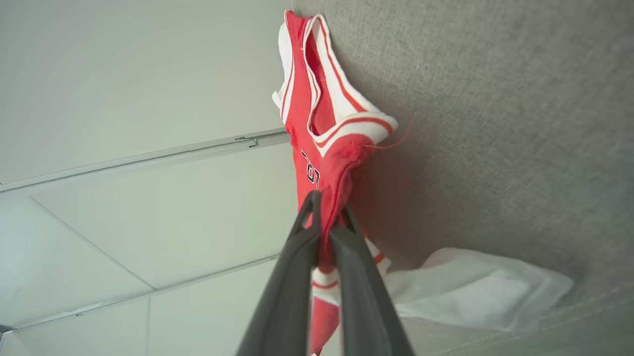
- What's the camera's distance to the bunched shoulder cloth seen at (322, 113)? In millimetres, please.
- 198 mm
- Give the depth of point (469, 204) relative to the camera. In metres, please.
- 0.13 m
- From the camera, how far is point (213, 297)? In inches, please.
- 44 in
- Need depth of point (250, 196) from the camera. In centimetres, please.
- 94 cm
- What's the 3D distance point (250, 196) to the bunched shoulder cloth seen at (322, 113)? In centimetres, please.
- 80 cm
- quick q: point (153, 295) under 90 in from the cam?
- yep
